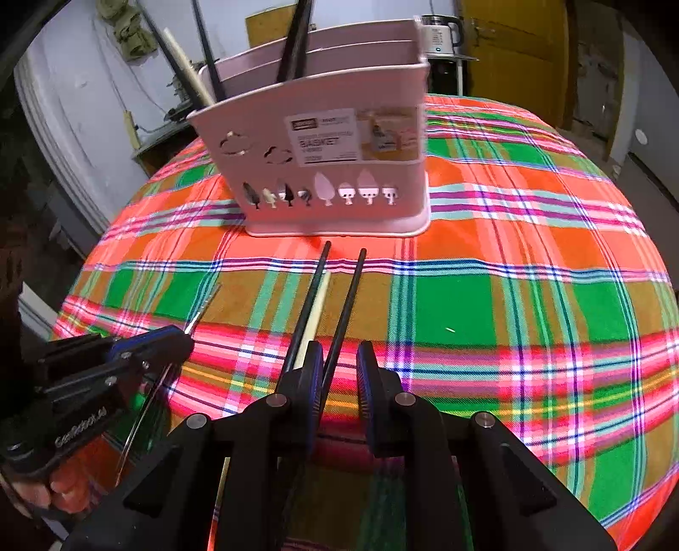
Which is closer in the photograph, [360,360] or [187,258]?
[360,360]

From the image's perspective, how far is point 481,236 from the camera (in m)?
0.153

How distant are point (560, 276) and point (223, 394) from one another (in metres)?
0.216

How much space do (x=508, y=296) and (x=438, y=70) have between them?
167.7 centimetres

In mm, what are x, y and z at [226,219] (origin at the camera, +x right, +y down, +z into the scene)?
(-103, -60, 221)

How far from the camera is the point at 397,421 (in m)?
0.071

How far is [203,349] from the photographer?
0.147 metres

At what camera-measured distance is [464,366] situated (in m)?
0.112

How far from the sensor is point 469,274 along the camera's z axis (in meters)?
0.140

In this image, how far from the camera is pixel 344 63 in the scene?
0.383 ft

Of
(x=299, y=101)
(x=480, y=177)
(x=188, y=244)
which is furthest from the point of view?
(x=188, y=244)

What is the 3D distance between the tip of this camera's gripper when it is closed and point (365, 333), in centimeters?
1.8

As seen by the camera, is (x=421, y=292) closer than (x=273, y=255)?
Yes

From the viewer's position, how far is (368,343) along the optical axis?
0.119m

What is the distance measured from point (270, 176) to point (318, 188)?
0.106 ft

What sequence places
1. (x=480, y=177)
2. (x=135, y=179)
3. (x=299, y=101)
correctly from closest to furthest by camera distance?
(x=299, y=101) < (x=480, y=177) < (x=135, y=179)

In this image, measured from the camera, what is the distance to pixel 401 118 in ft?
0.352

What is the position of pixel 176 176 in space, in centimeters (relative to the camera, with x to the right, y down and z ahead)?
(-25.1, -16.8, 32.5)

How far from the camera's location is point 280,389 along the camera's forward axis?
0.085m

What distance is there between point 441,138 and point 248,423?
11.69 inches

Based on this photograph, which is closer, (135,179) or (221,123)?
(221,123)

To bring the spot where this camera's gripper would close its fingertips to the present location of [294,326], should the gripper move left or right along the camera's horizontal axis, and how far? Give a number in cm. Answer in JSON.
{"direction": "left", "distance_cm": 2.5}

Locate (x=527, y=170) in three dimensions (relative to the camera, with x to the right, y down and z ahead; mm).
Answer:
(182, -110, 184)

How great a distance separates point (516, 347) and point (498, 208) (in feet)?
0.359

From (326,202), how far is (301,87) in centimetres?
7.9

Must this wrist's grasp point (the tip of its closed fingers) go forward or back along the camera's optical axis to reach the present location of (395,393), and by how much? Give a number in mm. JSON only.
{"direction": "back", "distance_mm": 44}

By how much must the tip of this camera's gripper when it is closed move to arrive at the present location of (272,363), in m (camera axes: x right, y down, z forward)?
(-0.036, 0.007, 0.005)
